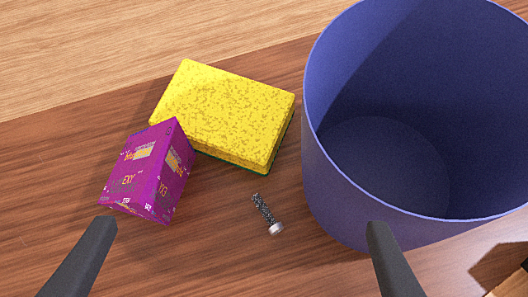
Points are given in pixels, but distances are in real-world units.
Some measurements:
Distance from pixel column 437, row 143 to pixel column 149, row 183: 23.5 centimetres
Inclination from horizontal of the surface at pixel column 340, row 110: 86°
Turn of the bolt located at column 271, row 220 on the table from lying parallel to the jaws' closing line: 57°
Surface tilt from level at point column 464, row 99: 88°
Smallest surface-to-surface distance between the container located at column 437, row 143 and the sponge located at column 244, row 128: 2.3 centimetres
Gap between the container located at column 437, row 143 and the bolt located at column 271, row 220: 2.6 centimetres
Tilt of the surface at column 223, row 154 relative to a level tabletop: 89°
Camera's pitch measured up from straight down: 22°
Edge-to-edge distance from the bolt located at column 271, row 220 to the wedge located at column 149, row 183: 5.9 centimetres
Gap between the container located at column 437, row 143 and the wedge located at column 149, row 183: 9.1 centimetres
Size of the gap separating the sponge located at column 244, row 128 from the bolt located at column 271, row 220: 1.7 centimetres
